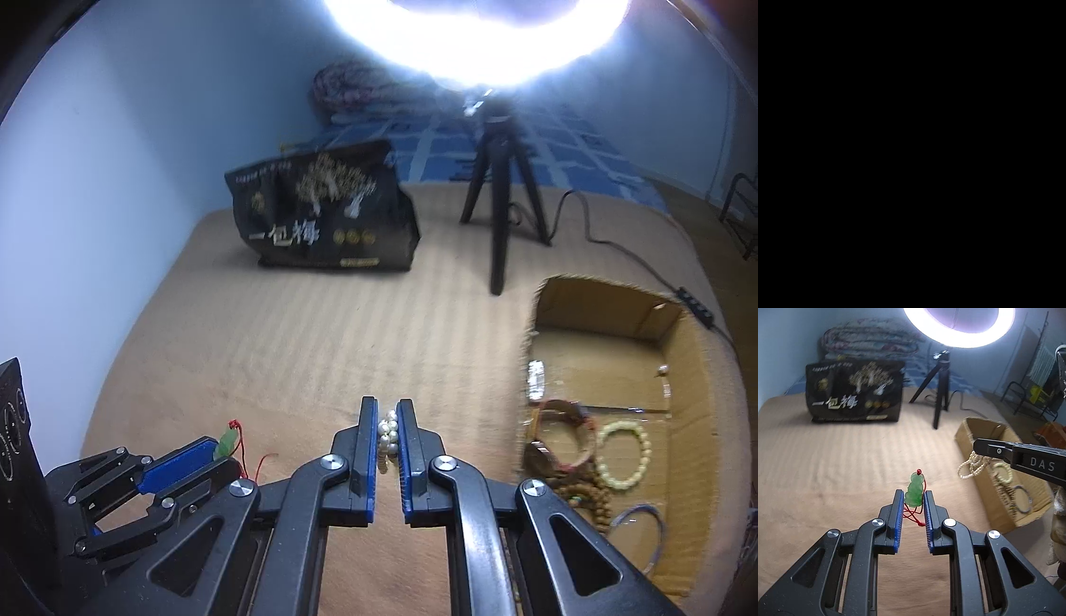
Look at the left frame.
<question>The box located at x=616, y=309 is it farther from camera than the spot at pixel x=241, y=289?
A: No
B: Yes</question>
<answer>A</answer>
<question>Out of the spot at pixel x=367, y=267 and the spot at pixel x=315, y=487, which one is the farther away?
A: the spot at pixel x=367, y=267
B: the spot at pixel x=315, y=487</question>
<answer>A</answer>
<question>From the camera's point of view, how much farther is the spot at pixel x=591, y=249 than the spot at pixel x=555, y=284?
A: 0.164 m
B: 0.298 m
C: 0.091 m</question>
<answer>C</answer>
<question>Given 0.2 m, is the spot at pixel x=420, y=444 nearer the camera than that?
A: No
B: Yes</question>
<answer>B</answer>
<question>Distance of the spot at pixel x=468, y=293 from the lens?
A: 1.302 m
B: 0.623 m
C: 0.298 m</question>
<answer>C</answer>
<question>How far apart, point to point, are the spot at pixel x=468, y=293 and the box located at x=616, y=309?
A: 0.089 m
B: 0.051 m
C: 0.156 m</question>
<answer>C</answer>
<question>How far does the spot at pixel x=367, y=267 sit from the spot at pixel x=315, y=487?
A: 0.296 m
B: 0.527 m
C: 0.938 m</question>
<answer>A</answer>
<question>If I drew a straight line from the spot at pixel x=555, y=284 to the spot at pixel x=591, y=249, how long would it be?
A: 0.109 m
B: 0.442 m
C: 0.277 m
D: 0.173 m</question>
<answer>D</answer>
